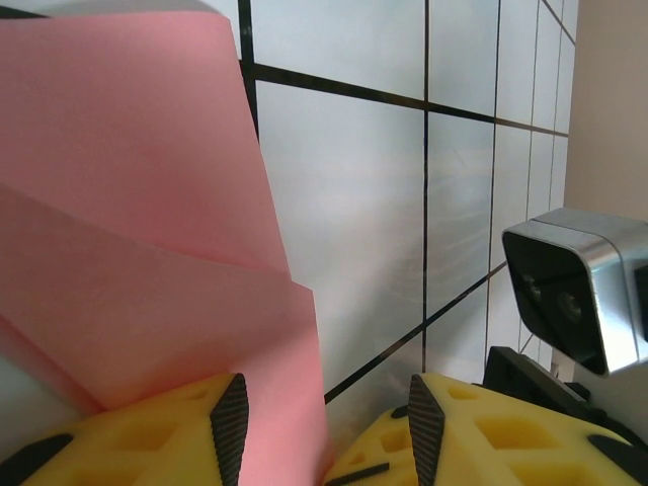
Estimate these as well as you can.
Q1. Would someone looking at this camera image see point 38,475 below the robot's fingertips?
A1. Yep

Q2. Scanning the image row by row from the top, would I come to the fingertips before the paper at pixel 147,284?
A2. Nope

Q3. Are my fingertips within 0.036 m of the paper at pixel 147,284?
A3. Nope

